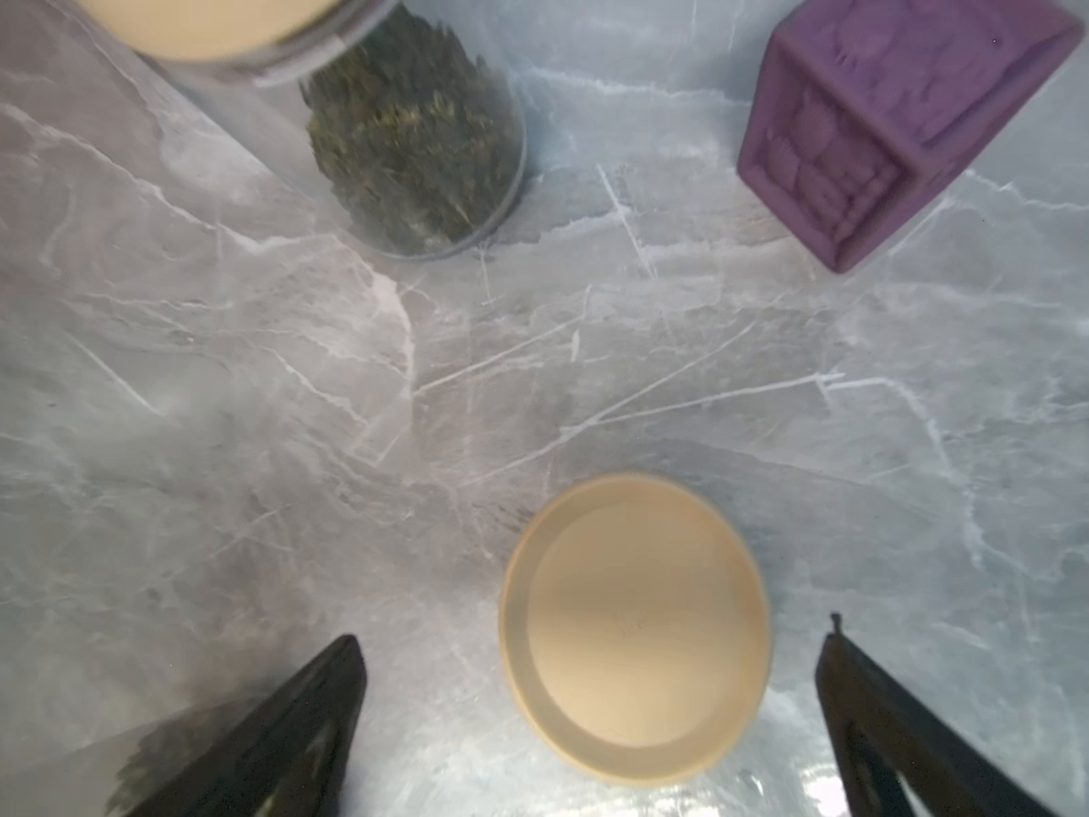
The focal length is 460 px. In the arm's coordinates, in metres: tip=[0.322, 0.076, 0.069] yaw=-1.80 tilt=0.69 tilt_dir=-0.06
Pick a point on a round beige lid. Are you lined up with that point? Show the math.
Round beige lid: at (634, 602)
Going straight down, the gripper lands at: (614, 611)
Offset right in the image ~ 0.006 m
Offset up in the image ~ 0.002 m
Image right, in the arm's axes = (cos(yaw), sin(yaw)) = (cos(-1.80), sin(-1.80)) = (-0.227, -0.974)
Image up, in the arm's axes = (-sin(yaw), cos(yaw)) = (0.974, -0.227)
Move = offset right * image right + offset up * image up = 0.006 * (-0.227, -0.974) + 0.002 * (0.974, -0.227) = (0.001, -0.006) m
Goal = tip + move = (0.322, 0.076) + (0.001, -0.006) = (0.323, 0.070) m
Distance to move = sqrt(0.001**2 + (-0.006)**2) = 0.006 m
Lined up (within 0.02 m)? 0.006 < 0.02, so yes
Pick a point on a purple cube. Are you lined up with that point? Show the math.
Purple cube: at (892, 83)
Going straight down, the gripper lands at: (614, 611)
Offset right in the image ~ 0.078 m
Offset up in the image ~ 0.129 m
Image right, in the arm's axes = (cos(yaw), sin(yaw)) = (cos(-1.80), sin(-1.80)) = (-0.227, -0.974)
Image up, in the arm's axes = (-sin(yaw), cos(yaw)) = (0.974, -0.227)
Move = offset right * image right + offset up * image up = 0.078 * (-0.227, -0.974) + 0.129 * (0.974, -0.227) = (0.108, -0.105) m
Goal = tip + move = (0.322, 0.076) + (0.108, -0.105) = (0.430, -0.029) m
Distance to move = sqrt(0.108**2 + (-0.105)**2) = 0.151 m
Lined up (within 0.02 m)? 0.151 >= 0.02, so no
